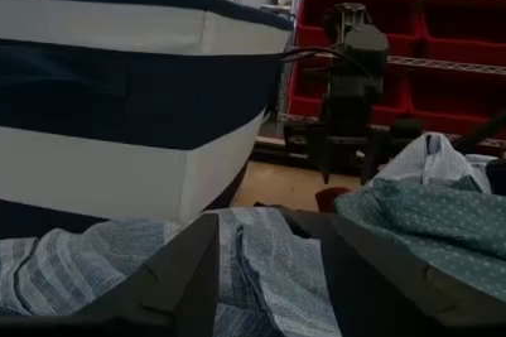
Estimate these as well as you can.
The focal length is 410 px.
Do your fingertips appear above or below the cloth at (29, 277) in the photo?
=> Above.
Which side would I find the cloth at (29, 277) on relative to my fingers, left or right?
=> Left.
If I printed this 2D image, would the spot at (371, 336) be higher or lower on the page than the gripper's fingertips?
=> Lower.
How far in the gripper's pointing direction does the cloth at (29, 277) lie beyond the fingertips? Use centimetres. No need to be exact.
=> 10 cm.
